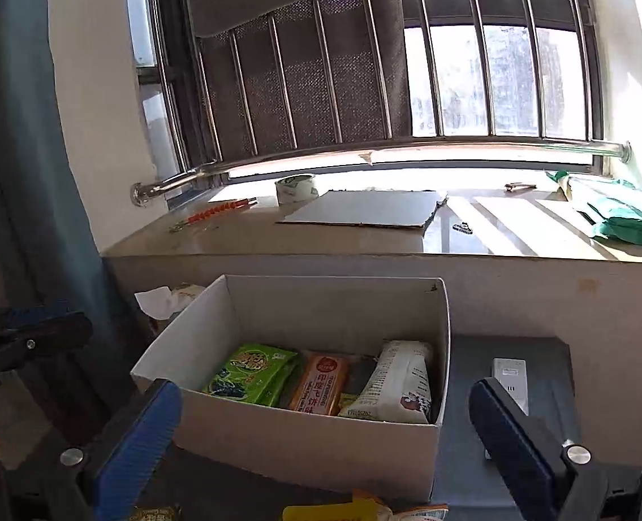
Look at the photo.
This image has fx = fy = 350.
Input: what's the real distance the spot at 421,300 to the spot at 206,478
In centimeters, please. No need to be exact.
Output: 31 centimeters.
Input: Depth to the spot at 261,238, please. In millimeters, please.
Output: 591 millimeters.
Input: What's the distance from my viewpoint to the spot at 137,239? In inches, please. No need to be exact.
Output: 30 inches.
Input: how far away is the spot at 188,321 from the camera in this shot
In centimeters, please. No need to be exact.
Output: 39 centimeters.
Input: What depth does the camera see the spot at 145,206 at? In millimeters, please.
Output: 866 millimeters.
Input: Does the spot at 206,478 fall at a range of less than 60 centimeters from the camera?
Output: Yes.
